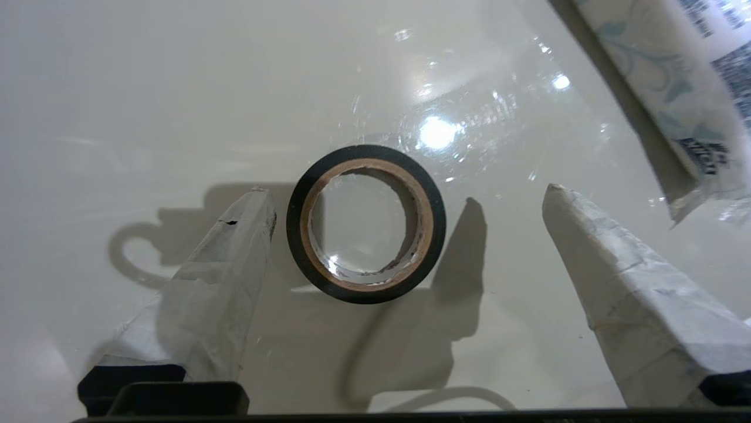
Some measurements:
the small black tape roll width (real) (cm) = 7
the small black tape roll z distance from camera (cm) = 17
